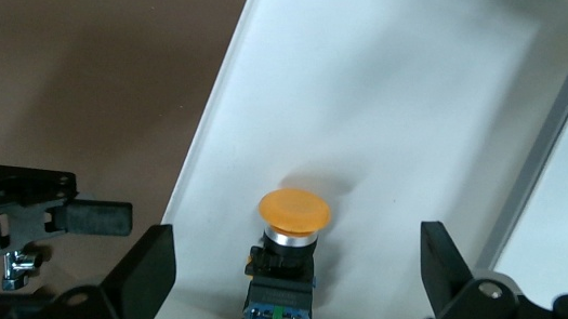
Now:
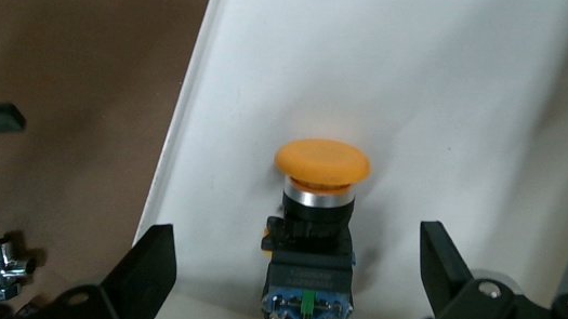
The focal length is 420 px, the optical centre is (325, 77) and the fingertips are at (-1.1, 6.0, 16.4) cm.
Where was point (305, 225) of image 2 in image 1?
[278, 258]
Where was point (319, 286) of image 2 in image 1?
[287, 303]
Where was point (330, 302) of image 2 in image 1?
[294, 315]
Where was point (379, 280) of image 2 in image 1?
[335, 298]
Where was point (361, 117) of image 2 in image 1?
[327, 174]
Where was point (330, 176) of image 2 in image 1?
[298, 224]
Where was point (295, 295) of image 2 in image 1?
[268, 309]
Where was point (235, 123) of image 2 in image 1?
[230, 172]
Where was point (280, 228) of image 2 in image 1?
[260, 257]
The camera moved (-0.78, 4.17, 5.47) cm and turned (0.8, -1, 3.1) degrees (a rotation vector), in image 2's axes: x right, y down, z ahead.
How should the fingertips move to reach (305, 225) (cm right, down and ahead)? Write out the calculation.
In image 1: (278, 258)
Lens distortion: small
Without the rotation = (278, 258) rotated by (-0.8, 1, -3.1) degrees = (295, 267)
Disparity in y = 267 - 225 = 42 px
Pixels from centre = 267 - 77 = 190 px
Depth = (focal length * move down - pixels from centre * move ahead) / disparity = (420 * 4.17 - 190 * 5.47) / 42 = (1751.4 - 1039.3) / 42 = 712.1 / 42 = 17.0 cm
Right of the camera = (x - centre x) * depth / focal length = (305 - 325) * 17.0 / 420 = -0.8 cm
Down from the camera = (y - centre y) * depth / focal length = (225 - 77) * 17.0 / 420 = 6.0 cm
From the fingertips = (right, down, depth) - fingertips = (-0.8, 6.0, 17.0) - (-1.1, 6.0, 16.4) = (0.3, 0.0, 0.6) cm
Between the fingers? maybe
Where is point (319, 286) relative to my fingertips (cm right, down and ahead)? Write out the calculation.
In image 1: (287, 303)
Lens distortion: small
Without the rotation = (287, 303) rotated by (-0.8, 1, -3.1) degrees = (307, 312)
Disparity in y = 312 - 286 = 26 px
Pixels from centre = 312 - 77 = 235 px
Depth = (focal length * move down - pixels from centre * move ahead) / disparity = (420 * 4.17 - 235 * 5.47) / 26 = (1751.4 - 1285.45) / 26 = 465.95 / 26 = 17.9 cm
Right of the camera = (x - centre x) * depth / focal length = (319 - 325) * 17.9 / 420 = -0.3 cm
Down from the camera = (y - centre y) * depth / focal length = (286 - 77) * 17.9 / 420 = 8.9 cm
From the fingertips = (right, down, depth) - fingertips = (-0.3, 8.9, 17.9) - (-1.1, 6.0, 16.4) = (0.8, 2.9, 1.5) cm
Between the fingers? no
